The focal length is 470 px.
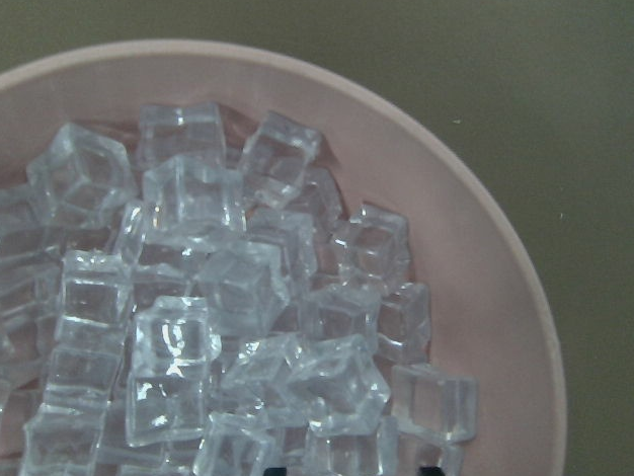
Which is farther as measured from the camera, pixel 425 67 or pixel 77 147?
pixel 425 67

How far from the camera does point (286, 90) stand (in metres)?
0.13

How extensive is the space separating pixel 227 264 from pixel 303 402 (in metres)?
0.05

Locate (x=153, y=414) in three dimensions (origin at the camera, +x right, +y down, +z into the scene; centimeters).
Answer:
(-5.2, 5.6, 14.9)

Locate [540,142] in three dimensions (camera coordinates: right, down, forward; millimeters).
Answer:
(108, -46, 227)

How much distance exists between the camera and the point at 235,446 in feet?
0.50

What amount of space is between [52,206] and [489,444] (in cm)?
15.4

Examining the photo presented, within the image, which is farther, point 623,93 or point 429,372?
point 623,93

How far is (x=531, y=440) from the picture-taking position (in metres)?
0.13

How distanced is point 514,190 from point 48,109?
195 mm

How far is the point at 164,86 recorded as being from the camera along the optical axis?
0.13 metres

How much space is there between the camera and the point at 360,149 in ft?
0.47

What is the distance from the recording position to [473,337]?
157 millimetres

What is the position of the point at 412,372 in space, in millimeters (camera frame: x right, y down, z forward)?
(33, 46, 162)

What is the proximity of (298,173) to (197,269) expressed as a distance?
0.04m

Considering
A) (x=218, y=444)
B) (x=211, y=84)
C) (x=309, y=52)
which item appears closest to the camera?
(x=211, y=84)

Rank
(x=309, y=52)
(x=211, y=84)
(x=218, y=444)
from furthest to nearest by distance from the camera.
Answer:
1. (x=309, y=52)
2. (x=218, y=444)
3. (x=211, y=84)

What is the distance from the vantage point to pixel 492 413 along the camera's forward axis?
15.1cm

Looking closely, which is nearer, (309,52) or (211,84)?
(211,84)

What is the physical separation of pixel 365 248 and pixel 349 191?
0.02 meters

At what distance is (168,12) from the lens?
20.7cm

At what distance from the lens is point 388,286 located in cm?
16.5

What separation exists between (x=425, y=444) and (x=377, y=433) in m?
0.02
